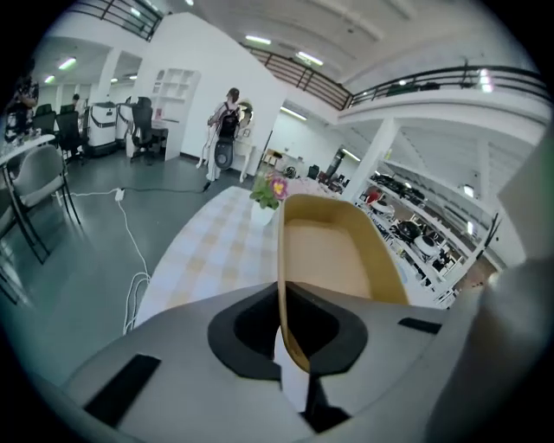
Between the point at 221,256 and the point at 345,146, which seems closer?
the point at 221,256

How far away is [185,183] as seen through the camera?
1.645 m

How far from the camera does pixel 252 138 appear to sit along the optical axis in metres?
2.379

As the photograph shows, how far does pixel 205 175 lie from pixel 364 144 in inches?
201.10

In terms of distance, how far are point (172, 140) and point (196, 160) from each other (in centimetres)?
68.4

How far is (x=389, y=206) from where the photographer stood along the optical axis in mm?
1621

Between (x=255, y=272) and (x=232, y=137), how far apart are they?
80.79 inches

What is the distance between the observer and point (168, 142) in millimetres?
1814

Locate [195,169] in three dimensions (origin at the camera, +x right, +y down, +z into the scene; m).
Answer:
(-1.592, -0.963, 2.144)

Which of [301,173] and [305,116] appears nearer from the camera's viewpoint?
[305,116]

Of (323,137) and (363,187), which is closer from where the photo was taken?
(363,187)

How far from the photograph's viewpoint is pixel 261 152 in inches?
100.77

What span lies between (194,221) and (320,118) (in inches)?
189.27

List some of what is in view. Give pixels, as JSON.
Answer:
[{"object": "container", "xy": [332, 251]}]

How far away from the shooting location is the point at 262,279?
0.236 m

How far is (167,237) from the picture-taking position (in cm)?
90.7

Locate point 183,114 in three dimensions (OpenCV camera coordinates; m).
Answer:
(-1.932, -2.141, 1.866)

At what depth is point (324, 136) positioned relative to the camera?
4374 millimetres
